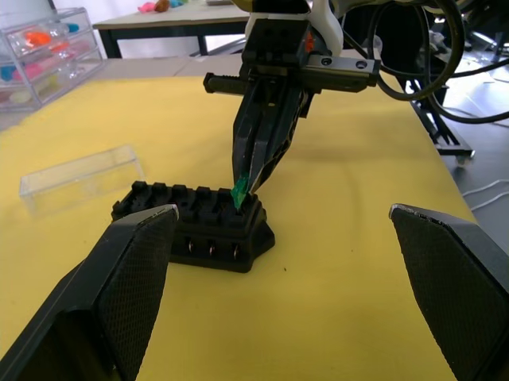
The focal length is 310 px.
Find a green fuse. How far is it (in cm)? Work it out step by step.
Location: (239, 193)
Edge pixels: (233, 203), (247, 175)
Size in the image = √((247 − 233)² + (203 − 175)²) = 31 px
True size ≈ 1.9 cm
Distance from the camera = focal length × true size / size in the image = 310 × 1.9 / 31 = 19.0 cm
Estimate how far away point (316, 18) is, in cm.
19.5
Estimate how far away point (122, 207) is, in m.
0.179
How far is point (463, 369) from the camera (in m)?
0.067
